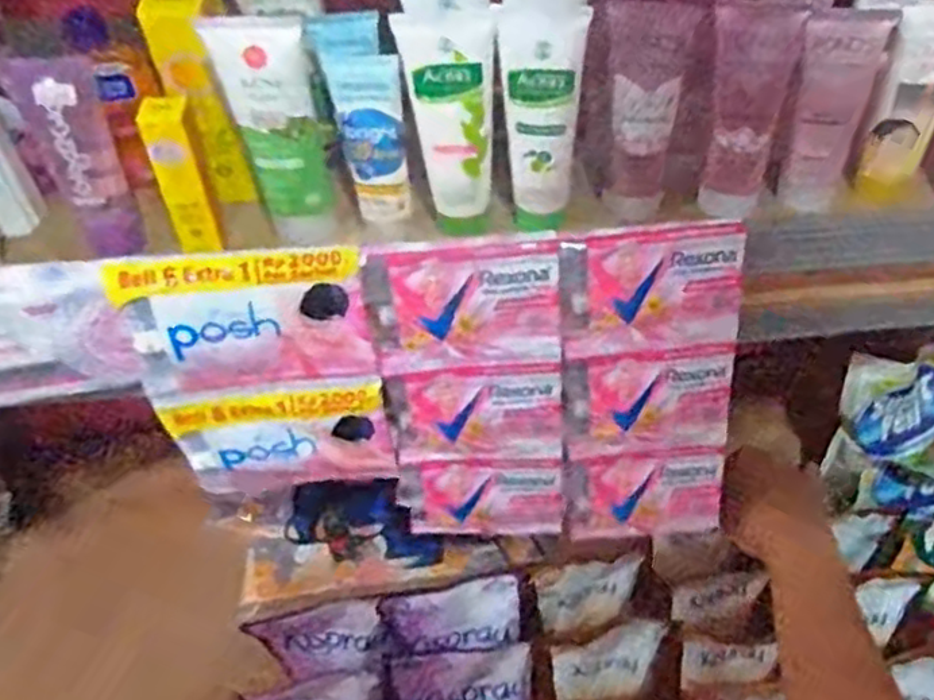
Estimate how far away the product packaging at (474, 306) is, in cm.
47.4
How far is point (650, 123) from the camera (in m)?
0.54
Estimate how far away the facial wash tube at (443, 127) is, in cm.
53.1
